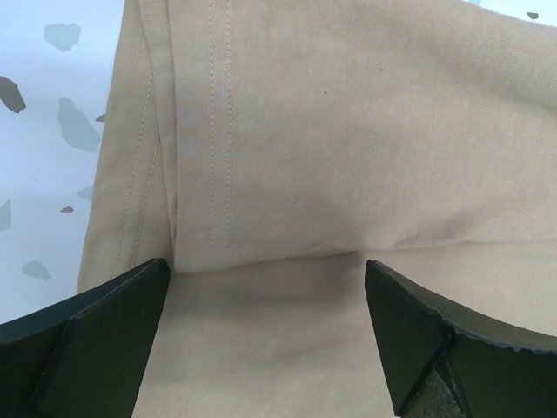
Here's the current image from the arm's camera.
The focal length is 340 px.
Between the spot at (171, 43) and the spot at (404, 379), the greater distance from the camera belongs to the spot at (171, 43).
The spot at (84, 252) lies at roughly 147mm from the camera.
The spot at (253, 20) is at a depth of 135mm.
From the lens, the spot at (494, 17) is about 144mm away.
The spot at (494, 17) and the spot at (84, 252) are 204mm apart.
